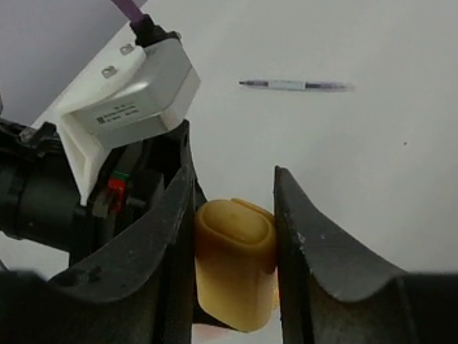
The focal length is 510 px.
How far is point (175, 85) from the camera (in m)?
0.205
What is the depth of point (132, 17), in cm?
22.6
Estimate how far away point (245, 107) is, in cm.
59.0
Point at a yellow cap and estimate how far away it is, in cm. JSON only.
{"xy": [235, 278], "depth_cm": 12.4}
